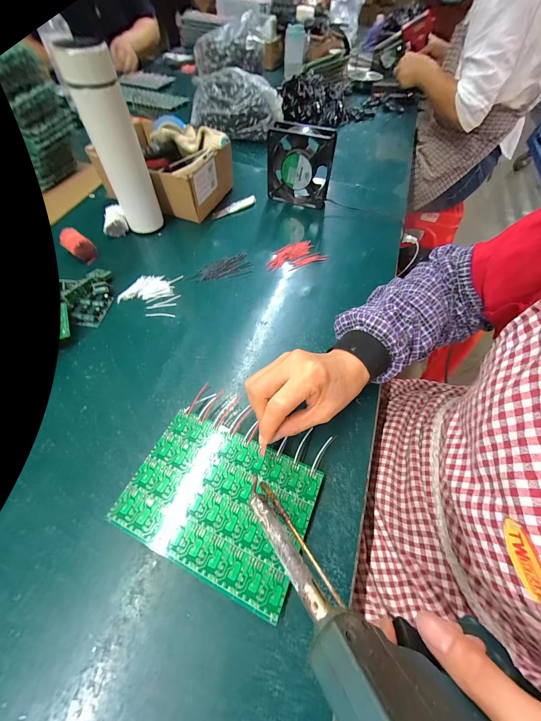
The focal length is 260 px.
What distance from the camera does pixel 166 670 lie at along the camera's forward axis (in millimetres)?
196

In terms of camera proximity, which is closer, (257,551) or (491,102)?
(257,551)

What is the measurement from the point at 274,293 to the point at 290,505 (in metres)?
0.291

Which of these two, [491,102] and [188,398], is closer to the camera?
[188,398]

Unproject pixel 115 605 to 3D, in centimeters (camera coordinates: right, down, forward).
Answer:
(-12.7, 20.0, 21.5)

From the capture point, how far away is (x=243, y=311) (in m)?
0.397

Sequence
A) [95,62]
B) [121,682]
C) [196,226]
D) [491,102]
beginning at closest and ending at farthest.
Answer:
[121,682], [95,62], [196,226], [491,102]

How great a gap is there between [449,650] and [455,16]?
137.3 centimetres

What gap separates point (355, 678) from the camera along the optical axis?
0.117 m

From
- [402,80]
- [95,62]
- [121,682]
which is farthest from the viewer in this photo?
[402,80]

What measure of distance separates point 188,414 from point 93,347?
0.580 feet

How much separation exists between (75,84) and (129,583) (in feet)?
1.757

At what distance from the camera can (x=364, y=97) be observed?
3.008ft

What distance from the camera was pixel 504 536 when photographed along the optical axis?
6.64 inches

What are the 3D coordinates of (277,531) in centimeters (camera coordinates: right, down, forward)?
(0.4, 11.6, 17.9)

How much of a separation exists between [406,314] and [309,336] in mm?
125

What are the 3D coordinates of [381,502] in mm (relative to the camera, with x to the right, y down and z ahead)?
(131, 167, 310)

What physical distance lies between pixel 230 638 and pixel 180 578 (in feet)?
0.191

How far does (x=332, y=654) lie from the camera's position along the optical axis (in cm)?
12.6

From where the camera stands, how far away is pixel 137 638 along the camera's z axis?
20.6cm

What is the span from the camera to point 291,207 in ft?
1.799

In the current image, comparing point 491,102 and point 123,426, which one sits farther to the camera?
point 491,102

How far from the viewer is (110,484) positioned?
10.34 inches
